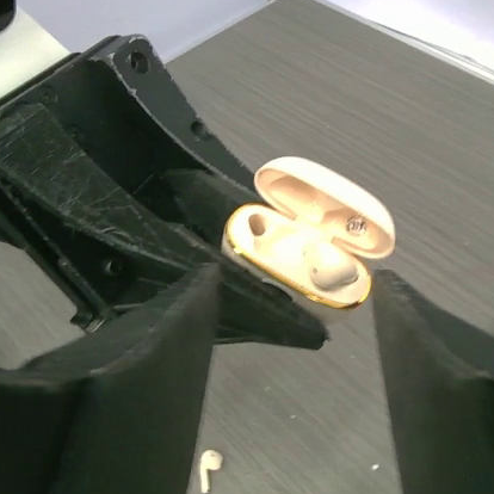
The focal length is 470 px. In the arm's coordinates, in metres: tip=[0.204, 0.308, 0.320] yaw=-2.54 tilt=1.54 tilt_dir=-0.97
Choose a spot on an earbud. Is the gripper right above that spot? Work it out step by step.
Earbud: pixel (333, 271)
Where the gripper would land: (293, 282)
Error right in the image: about 0.013 m
Error up in the image: about 0.003 m
Image right, in the arm's axes = (cos(yaw), sin(yaw)) = (cos(-2.54), sin(-2.54)) = (-0.824, -0.566)
Image up, in the arm's axes = (-sin(yaw), cos(yaw)) = (0.566, -0.824)
Move = error right * image right + error up * image up = 0.013 * (-0.824, -0.566) + 0.003 * (0.566, -0.824) = (-0.009, -0.010) m
New position = tip + move = (0.204, 0.308) + (-0.009, -0.010) = (0.195, 0.298) m
Length of the move = sqrt((-0.009)^2 + (-0.010)^2) = 0.013 m
Lined up (within 0.02 m)? 0.013 < 0.02, so yes
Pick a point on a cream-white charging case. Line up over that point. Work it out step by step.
Cream-white charging case: pixel (315, 207)
Where the gripper would land: (293, 282)
Error right in the image: about 0.008 m
Error up in the image: about 0.024 m
Image right, in the arm's axes = (cos(yaw), sin(yaw)) = (cos(-2.54), sin(-2.54)) = (-0.824, -0.566)
Image up, in the arm's axes = (-sin(yaw), cos(yaw)) = (0.566, -0.824)
Move = error right * image right + error up * image up = 0.008 * (-0.824, -0.566) + 0.024 * (0.566, -0.824) = (0.007, -0.024) m
New position = tip + move = (0.204, 0.308) + (0.007, -0.024) = (0.211, 0.284) m
Length of the move = sqrt(0.007^2 + (-0.024)^2) = 0.025 m
Lined up to begin with (within 0.02 m)? 0.025 >= 0.02, so no
